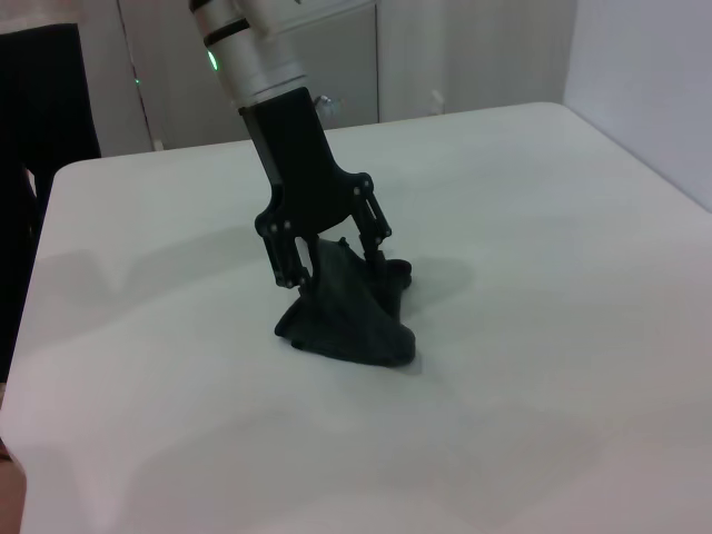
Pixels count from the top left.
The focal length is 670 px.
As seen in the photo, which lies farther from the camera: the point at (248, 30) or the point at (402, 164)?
the point at (402, 164)

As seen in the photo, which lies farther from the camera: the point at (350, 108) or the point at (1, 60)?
the point at (350, 108)

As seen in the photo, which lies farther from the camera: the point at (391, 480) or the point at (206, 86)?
the point at (206, 86)

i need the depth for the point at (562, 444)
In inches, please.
16.1 in

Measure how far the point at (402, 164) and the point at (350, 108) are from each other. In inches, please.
53.5 in

